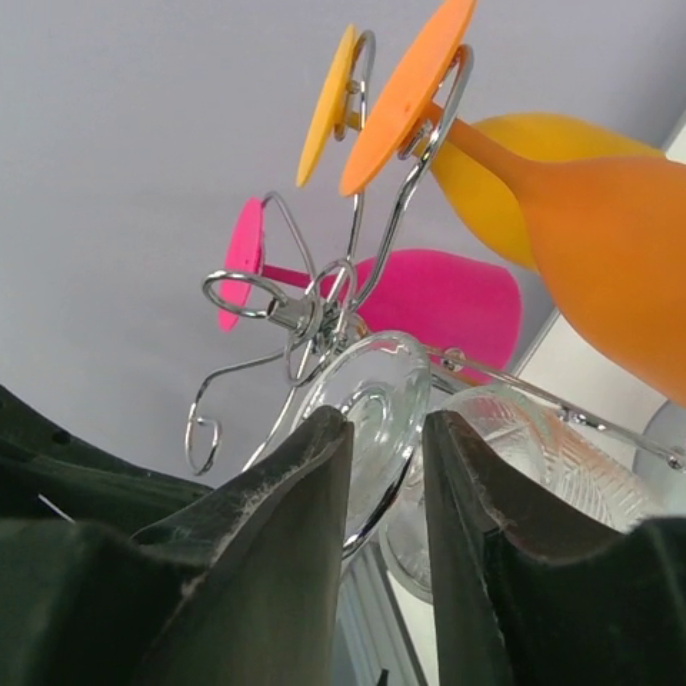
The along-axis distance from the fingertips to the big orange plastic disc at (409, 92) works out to 0.10 m.
